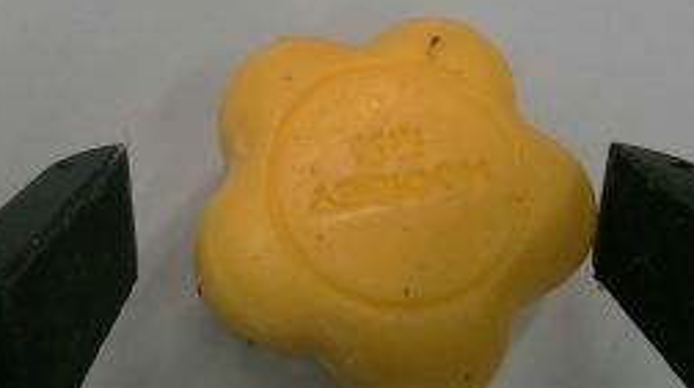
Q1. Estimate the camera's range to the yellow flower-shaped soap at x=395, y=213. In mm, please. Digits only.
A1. 88

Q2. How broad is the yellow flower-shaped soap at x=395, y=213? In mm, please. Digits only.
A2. 58

